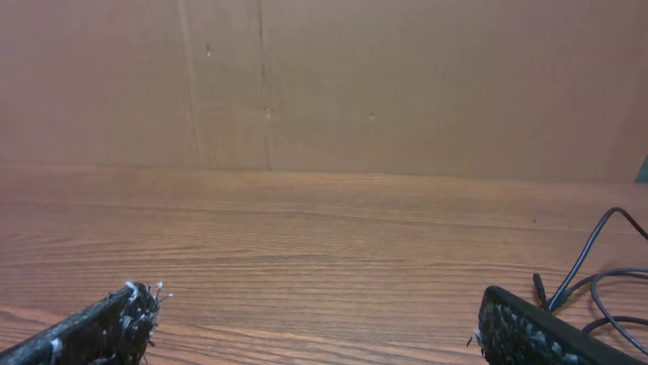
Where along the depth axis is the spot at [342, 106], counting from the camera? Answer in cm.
58.9 cm
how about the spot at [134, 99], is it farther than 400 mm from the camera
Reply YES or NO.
YES
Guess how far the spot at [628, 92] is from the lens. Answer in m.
0.523 m
